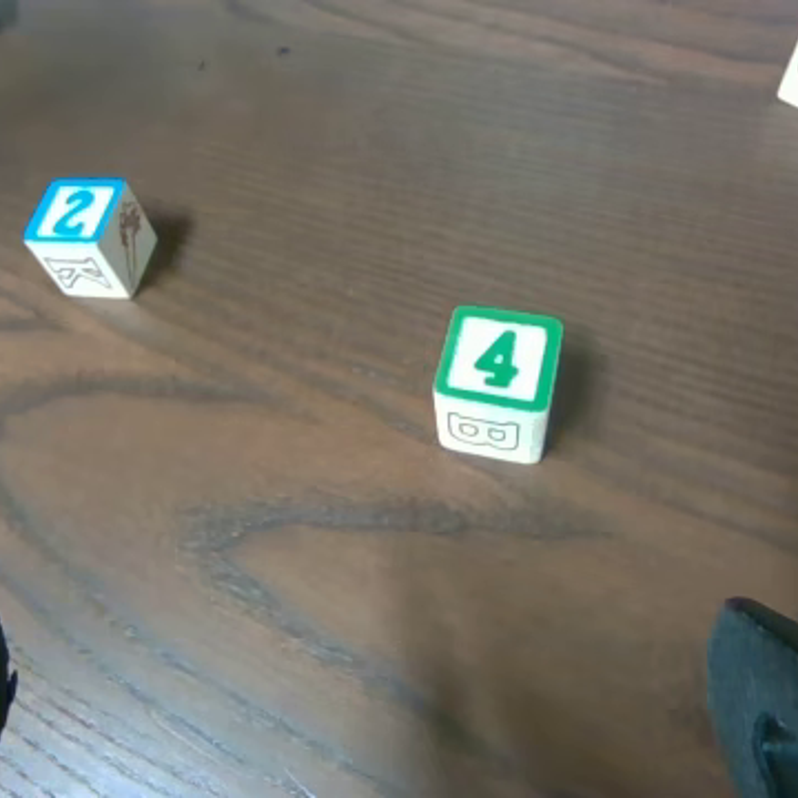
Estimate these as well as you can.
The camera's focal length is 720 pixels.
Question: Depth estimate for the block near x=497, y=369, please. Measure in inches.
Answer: around 7.4 inches

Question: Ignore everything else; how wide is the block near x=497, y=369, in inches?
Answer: around 1.1 inches

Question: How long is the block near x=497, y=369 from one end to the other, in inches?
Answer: around 1.6 inches

